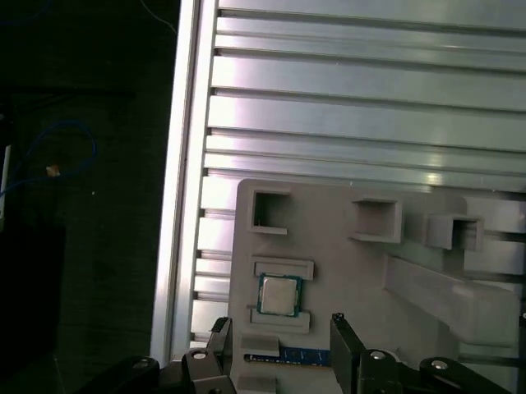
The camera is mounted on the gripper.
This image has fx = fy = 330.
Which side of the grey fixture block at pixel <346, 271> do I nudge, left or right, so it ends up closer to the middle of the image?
right

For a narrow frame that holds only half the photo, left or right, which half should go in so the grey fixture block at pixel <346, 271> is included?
right

